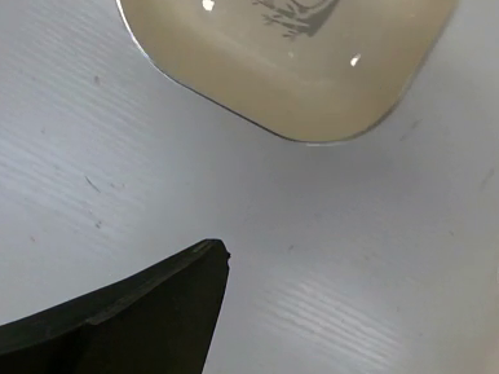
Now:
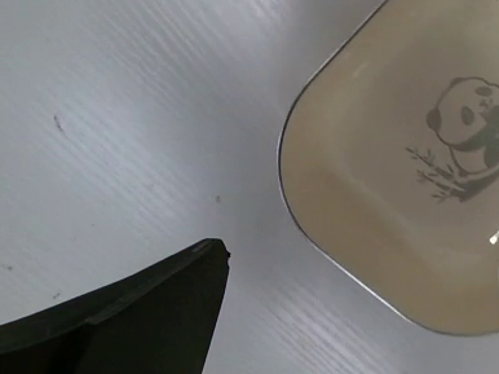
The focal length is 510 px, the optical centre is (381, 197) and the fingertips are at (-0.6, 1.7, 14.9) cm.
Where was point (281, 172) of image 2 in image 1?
[136, 37]
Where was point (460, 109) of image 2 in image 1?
out of view
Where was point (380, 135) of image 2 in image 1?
out of view
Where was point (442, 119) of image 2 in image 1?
out of view
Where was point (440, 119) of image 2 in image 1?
out of view
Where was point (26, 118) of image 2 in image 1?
out of view
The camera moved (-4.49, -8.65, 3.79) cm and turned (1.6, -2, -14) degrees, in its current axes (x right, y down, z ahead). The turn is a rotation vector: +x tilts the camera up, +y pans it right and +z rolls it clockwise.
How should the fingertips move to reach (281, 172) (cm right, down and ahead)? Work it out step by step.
Match in image 1: (136, 37)
Lens distortion: small
Without the rotation = (136, 37) rotated by (-1.6, 2, 14) degrees = (202, 4)
Shift in y = 4 - 172 = -168 px
Pixels from centre = 4 - 197 = -193 px
Depth = (focal length · move down - pixels from centre · move ahead) / shift = (510 · (-8.65) - (-193) · 3.79) / (-168) = (-4411.5 - (-731.47)) / (-168) = -3680.03 / (-168) = 21.9 cm
Right of the camera = (x - centre x) · depth / focal length = (281 - 381) · 21.9 / 510 = -4.3 cm
Down from the camera = (y - centre y) · depth / focal length = (172 - 197) · 21.9 / 510 = -1.1 cm
From the fingertips = (right, down, depth) - fingertips = (-4.3, -1.1, 21.9) - (-0.6, 1.7, 14.9) = (-3.7, -2.8, 7.0) cm
If I closed now, would that point be between the fingertips? no
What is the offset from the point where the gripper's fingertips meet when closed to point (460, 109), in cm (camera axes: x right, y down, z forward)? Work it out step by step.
Match in image 1: out of view, so can't triangulate
Depth ≈ 22.0 cm
Right of the camera = (x - centre x) · depth / focal length = (460 - 381) · 22.0 / 510 = 3.4 cm
Down from the camera = (y - centre y) · depth / focal length = (109 - 197) · 22.0 / 510 = -3.8 cm
From the fingertips = (right, down, depth) - fingertips = (3.4, -3.8, 22.0) - (-0.6, 1.7, 14.9) = (4.0, -5.5, 7.1) cm
If I closed now, would that point be between the fingertips? no
